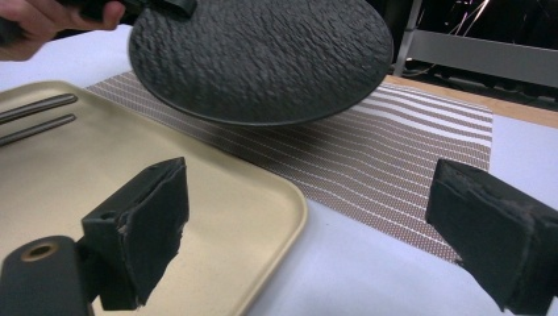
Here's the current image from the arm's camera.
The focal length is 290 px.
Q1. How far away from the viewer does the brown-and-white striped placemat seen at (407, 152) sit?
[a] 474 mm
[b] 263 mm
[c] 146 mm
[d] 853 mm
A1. b

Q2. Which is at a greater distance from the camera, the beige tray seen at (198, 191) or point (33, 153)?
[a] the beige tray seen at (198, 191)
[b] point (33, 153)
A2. b

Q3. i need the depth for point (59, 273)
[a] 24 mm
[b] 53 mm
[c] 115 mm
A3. b

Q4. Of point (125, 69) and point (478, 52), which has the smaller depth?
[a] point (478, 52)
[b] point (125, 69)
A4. b

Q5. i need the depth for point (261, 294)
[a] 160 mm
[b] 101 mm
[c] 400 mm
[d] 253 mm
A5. a

